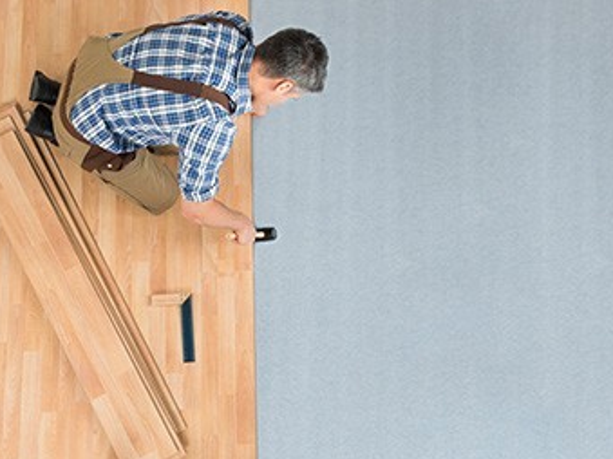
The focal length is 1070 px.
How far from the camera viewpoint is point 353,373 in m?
2.91

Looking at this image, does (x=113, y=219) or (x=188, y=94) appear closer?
(x=188, y=94)

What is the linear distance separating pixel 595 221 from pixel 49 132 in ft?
4.94

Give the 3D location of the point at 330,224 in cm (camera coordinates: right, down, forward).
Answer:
(6, -1, 300)

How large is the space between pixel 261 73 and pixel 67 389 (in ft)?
3.56

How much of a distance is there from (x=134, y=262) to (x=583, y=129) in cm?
131

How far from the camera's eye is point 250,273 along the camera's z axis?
2.98 m

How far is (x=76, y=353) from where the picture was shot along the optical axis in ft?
9.28

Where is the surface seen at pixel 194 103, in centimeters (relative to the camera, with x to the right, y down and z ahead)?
(-25, -29, 242)

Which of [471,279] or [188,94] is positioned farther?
[471,279]

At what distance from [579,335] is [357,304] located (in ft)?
1.97

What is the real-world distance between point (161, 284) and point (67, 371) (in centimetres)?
35

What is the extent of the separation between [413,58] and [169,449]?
130 centimetres

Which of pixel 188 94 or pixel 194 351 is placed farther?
pixel 194 351

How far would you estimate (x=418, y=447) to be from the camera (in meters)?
2.85

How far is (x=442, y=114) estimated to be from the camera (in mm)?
3063

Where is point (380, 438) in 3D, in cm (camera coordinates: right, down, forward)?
(20, 56, 286)

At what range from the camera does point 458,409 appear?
2.87m

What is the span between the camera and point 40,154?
2.98 m

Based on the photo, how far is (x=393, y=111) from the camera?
121 inches

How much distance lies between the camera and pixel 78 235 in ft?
9.66
